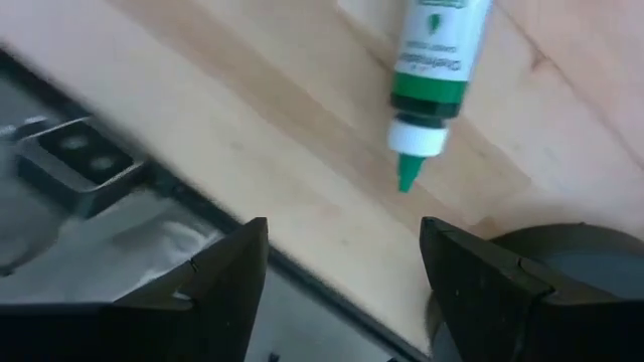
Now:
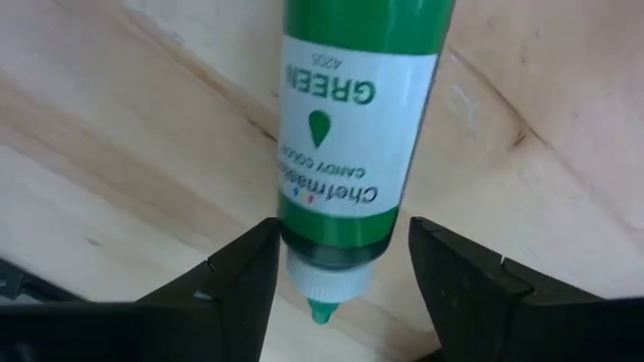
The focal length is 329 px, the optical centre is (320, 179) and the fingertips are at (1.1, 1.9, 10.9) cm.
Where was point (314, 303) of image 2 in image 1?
[405, 159]
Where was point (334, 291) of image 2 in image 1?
[423, 143]
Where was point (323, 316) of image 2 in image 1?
[408, 181]
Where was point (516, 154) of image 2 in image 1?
[534, 73]
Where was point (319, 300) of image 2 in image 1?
[410, 152]
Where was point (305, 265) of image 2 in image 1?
[403, 125]
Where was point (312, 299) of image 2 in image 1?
[404, 153]
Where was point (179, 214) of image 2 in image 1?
[301, 120]
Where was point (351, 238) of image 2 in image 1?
[443, 95]
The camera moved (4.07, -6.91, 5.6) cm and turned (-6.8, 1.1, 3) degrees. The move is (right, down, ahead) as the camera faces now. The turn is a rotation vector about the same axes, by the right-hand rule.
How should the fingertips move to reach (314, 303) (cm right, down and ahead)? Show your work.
Match in image 1: (405, 159)
Lens distortion: small
Without the rotation = (405, 159) rotated by (6.8, -1.1, -3) degrees = (397, 115)
Disparity in y = 115 − 303 = -188 px
Pixels from centre = 115 − 179 = -64 px
Depth = (focal length × move down − pixels from centre × move ahead) ÷ disparity = (329 × (-6.91) − (-64) × 5.6) ÷ (-188) = (-2273.39 − (-358.4)) ÷ (-188) = -1914.99 ÷ (-188) = 10.2 cm
Right of the camera = (x − centre x) × depth ÷ focal length = (314 − 320) × 10.2 ÷ 329 = -0.2 cm
Down from the camera = (y − centre y) × depth ÷ focal length = (303 − 179) × 10.2 ÷ 329 = 3.8 cm
Offset = (right, down, depth) − fingertips = (-0.2, 3.8, 10.2) − (1.1, 1.9, 10.9) = (-1.3, 1.9, -0.7) cm
Would closing now pinch that exact spot? maybe
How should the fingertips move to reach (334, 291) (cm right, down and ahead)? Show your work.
Match in image 1: (423, 143)
Lens distortion: small
Without the rotation = (423, 143) rotated by (6.8, -1.1, -3) degrees = (415, 98)
Disparity in y = 98 − 291 = -193 px
Pixels from centre = 98 − 179 = -81 px
Depth = (focal length × move down − pixels from centre × move ahead) ÷ disparity = (329 × (-6.91) − (-81) × 5.6) ÷ (-193) = (-2273.39 − (-453.6)) ÷ (-193) = -1819.79 ÷ (-193) = 9.4 cm
Right of the camera = (x − centre x) × depth ÷ focal length = (334 − 320) × 9.4 ÷ 329 = 0.4 cm
Down from the camera = (y − centre y) × depth ÷ focal length = (291 − 179) × 9.4 ÷ 329 = 3.2 cm
Offset = (right, down, depth) − fingertips = (0.4, 3.2, 9.4) − (1.1, 1.9, 10.9) = (-0.7, 1.3, -1.5) cm
Would closing now pinch that exact spot? yes
